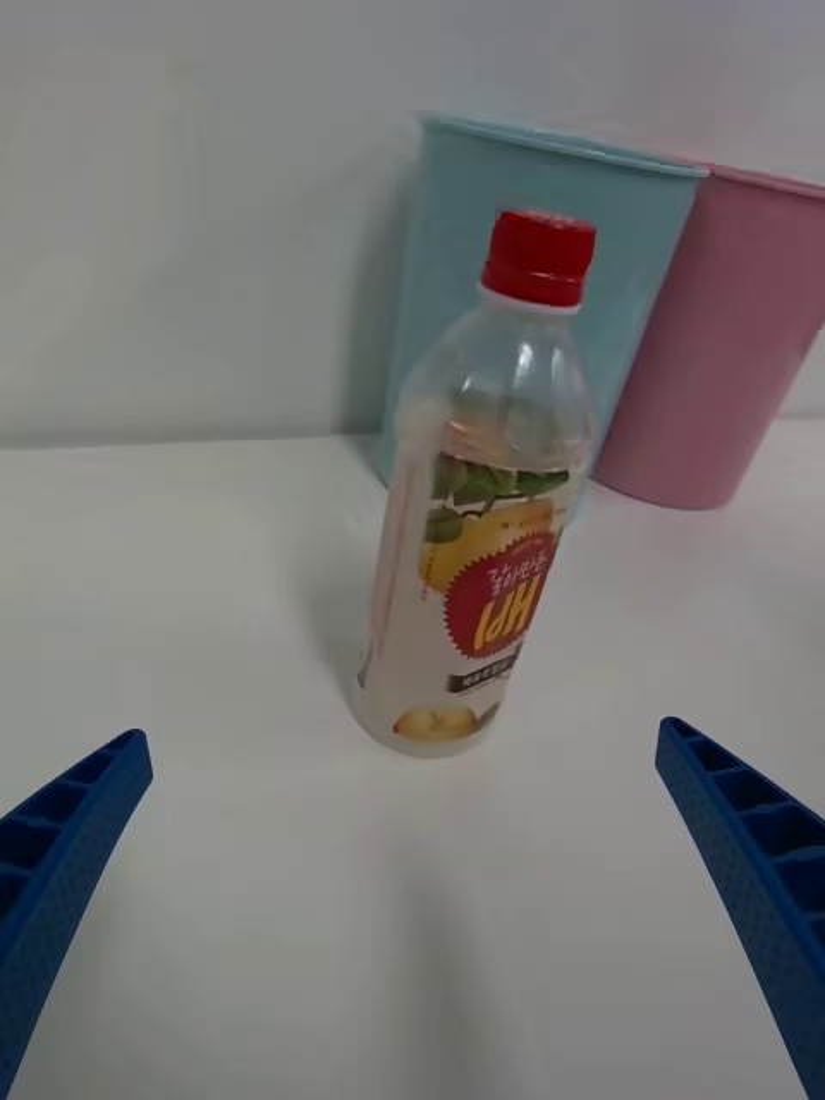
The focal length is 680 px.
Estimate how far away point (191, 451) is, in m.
0.474
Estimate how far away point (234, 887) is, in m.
0.224
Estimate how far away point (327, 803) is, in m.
0.258
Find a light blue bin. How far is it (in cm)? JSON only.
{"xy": [636, 212], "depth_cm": 33.3}
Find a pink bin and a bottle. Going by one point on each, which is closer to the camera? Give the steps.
Pink bin: pixel (743, 296), depth ≈ 42.8 cm
Bottle: pixel (490, 452), depth ≈ 20.9 cm
Comparison: 20.9 < 42.8
Closer to the camera: bottle
